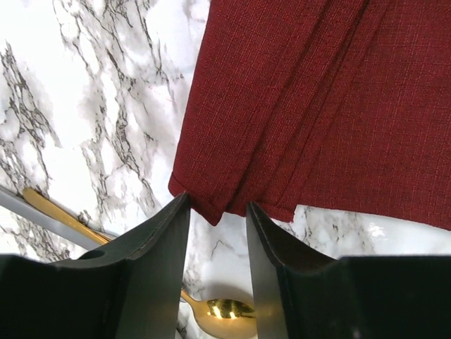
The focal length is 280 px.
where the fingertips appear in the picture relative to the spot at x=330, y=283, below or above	above
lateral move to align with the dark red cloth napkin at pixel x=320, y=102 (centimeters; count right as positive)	5.4
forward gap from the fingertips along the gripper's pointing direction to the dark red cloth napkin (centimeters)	3.7
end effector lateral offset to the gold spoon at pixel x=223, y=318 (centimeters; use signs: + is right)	0.3
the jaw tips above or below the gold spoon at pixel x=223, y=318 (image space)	above
